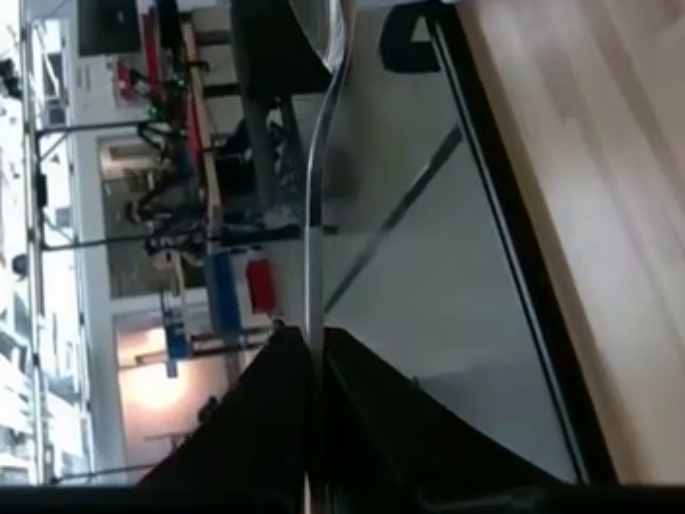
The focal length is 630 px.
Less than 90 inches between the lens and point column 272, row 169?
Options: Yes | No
No

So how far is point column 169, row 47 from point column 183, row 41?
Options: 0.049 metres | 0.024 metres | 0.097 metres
0.097 metres

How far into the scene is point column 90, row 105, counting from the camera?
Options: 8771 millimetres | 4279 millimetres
4279 millimetres

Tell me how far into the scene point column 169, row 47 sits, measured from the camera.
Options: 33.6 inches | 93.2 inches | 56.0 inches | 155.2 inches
155.2 inches

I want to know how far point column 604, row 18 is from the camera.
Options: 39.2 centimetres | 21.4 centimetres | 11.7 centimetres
39.2 centimetres

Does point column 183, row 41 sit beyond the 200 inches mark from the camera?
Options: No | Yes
No

